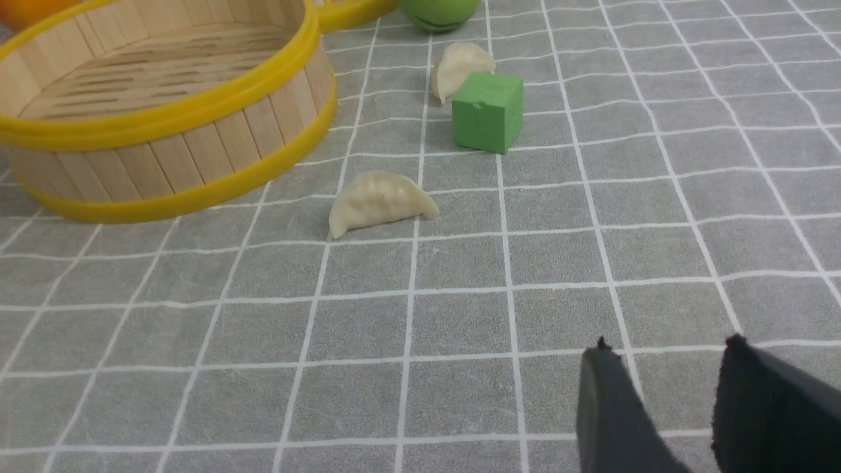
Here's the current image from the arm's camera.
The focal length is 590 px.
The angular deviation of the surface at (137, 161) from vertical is 3 degrees.
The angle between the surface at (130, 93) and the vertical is 89 degrees.
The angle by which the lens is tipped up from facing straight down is 48 degrees.
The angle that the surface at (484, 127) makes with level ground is 89 degrees.
